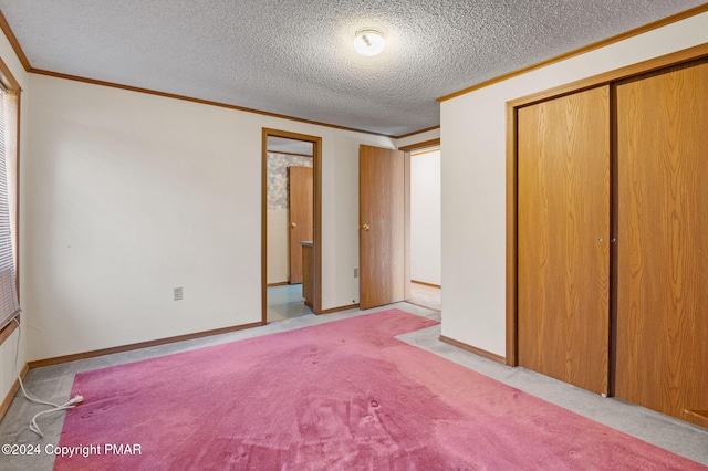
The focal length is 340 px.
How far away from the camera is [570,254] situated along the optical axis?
2.41 meters

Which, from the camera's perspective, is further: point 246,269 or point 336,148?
point 336,148

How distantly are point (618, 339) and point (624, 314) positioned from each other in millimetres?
172

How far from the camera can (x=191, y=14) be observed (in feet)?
6.41

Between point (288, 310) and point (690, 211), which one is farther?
point (288, 310)

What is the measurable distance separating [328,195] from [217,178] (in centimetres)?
134

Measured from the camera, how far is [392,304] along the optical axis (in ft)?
15.4

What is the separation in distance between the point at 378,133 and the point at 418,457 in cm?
393

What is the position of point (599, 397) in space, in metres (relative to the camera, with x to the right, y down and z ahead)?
(1.59, 1.05, 2.23)

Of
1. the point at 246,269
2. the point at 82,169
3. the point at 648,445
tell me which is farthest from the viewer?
the point at 246,269

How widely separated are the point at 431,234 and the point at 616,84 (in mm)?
4193

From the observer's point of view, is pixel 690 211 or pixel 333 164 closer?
pixel 690 211

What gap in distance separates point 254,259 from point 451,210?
2105mm

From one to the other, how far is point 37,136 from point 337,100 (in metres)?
2.48

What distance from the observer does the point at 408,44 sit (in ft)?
7.50

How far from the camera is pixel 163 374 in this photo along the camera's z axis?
2562mm

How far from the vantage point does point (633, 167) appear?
2117mm

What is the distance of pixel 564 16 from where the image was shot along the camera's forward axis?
6.44 ft

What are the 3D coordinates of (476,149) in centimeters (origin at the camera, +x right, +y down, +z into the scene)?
(105, -74, 296)

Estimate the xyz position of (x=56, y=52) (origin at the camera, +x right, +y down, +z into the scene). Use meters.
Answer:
(-2.07, -1.28, 2.40)

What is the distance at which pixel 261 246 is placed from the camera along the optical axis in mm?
3762

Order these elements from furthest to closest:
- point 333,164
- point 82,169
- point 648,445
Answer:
point 333,164 → point 82,169 → point 648,445

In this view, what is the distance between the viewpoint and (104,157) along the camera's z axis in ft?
9.58
